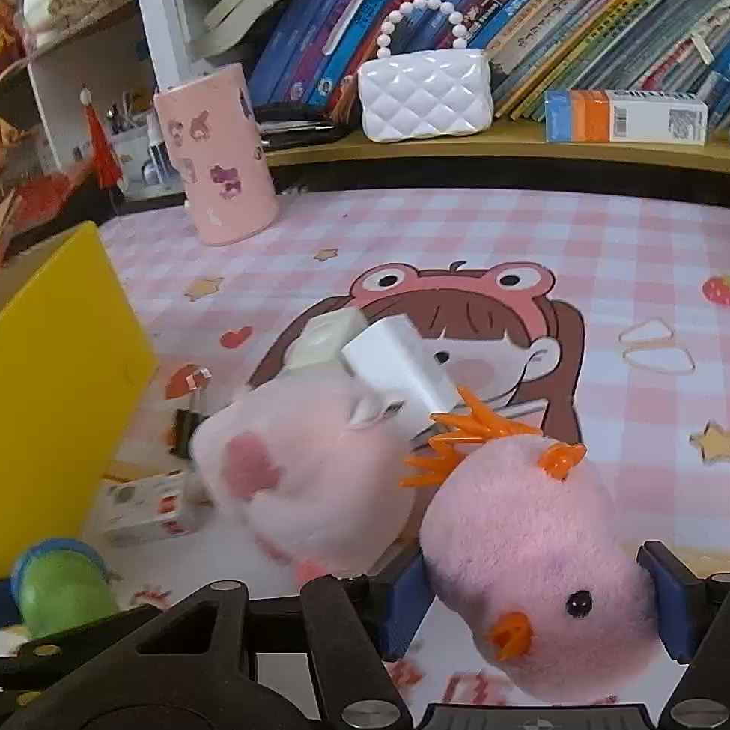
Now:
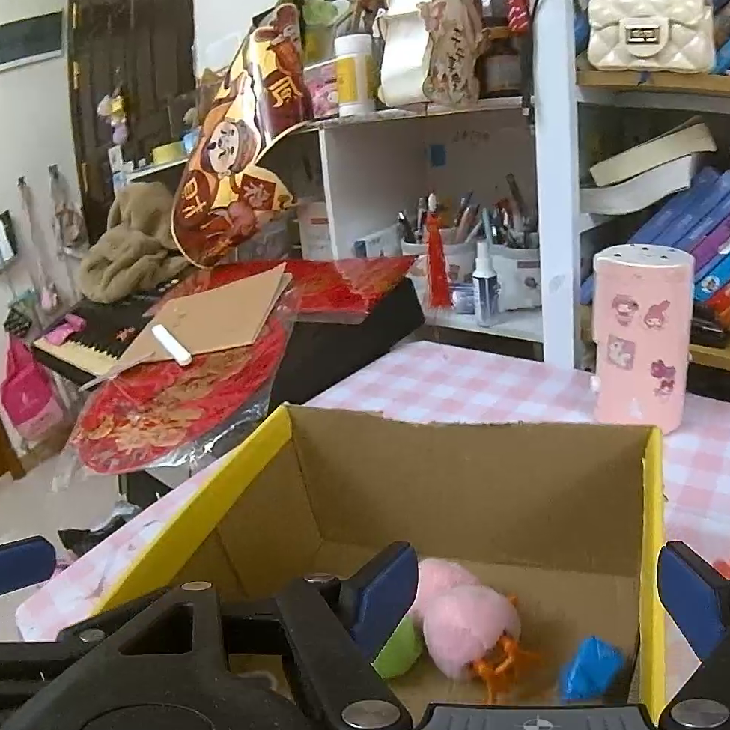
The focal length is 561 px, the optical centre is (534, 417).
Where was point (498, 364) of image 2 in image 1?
[156, 217]
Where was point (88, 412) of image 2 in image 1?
out of view
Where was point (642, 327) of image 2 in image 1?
[191, 142]
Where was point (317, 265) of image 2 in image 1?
[37, 182]
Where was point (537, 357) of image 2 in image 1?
hidden
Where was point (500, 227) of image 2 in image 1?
hidden
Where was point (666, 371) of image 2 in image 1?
[227, 174]
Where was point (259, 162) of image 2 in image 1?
out of view
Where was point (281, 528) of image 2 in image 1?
out of view
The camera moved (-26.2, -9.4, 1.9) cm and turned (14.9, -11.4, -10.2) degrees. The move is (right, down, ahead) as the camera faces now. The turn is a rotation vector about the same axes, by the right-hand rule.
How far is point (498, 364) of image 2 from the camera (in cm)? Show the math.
In image 1: (156, 217)
Lens distortion: too large to triangulate
Depth ≈ 65.0 cm
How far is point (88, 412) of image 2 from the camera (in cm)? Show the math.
In image 1: out of view, so can't triangulate
Depth ≈ 57.6 cm
